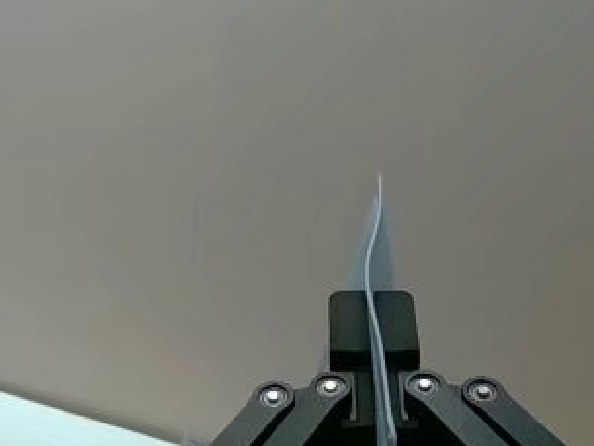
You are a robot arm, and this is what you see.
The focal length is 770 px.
The point at (14, 431) and the point at (518, 286): which is further from the camera? Answer in a sentence.
Answer: Between the point at (14, 431) and the point at (518, 286), the greater distance from the camera belongs to the point at (14, 431).
The point at (110, 411) closer than the point at (153, 20)? Return a boolean.
Answer: false
Is the point at (569, 132) set back farther from the camera than the point at (249, 145)? Return a boolean.
Answer: false
Distance of the point at (301, 343) from the lens? Tell me briefly.
Answer: The point at (301, 343) sits 52 centimeters from the camera.
Can you estimate how far the point at (14, 431) is from the point at (569, 132)? Answer in a sentence.
Answer: The point at (569, 132) and the point at (14, 431) sit about 47 centimeters from each other.
How far off is the point at (301, 343) from the point at (110, 411)? Reply in plain English.
Answer: Straight-line distance, the point at (110, 411) to the point at (301, 343): 19 centimeters.
What is the Euclidean distance between the point at (153, 20) and the point at (518, 286)? Answer in a sentence.
Answer: A string stretched from the point at (153, 20) to the point at (518, 286) would measure 27 centimeters.
